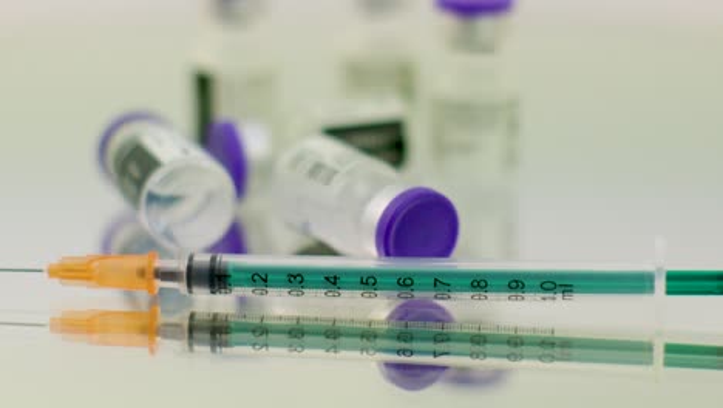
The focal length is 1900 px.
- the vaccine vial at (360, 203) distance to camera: 33.0 centimeters.
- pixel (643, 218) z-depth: 36.2 centimeters.
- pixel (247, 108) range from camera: 38.5 centimeters.
